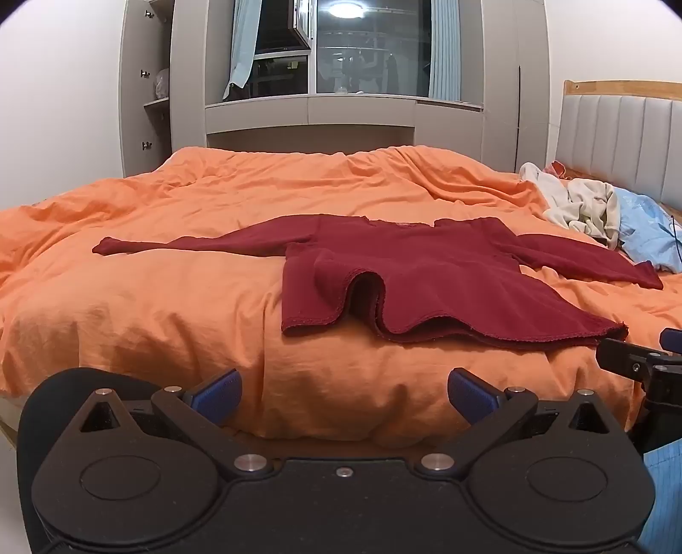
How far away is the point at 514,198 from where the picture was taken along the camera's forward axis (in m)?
0.92

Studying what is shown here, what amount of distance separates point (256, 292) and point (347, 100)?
186.3 centimetres

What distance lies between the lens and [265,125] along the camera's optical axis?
5.888 feet

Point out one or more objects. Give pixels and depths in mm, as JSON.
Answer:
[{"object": "orange bed cover", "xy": [171, 298], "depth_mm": 264}]

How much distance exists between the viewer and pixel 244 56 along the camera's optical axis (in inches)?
71.52

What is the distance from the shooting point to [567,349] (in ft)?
0.71

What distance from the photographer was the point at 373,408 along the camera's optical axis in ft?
0.72

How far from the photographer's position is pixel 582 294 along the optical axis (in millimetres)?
330

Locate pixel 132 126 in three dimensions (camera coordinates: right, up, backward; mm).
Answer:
(-1479, 1146, -1616)

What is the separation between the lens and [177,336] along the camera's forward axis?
24.1cm

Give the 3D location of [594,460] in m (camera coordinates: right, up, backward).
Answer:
(0.055, -0.037, -0.046)

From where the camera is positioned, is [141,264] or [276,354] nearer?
[276,354]

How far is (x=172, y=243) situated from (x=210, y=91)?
5.998 feet

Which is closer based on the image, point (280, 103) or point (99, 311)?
point (99, 311)

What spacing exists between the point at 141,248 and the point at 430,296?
1.661ft

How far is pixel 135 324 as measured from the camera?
0.765 feet

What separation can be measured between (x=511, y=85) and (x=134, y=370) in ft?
7.83

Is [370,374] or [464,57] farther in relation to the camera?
[464,57]
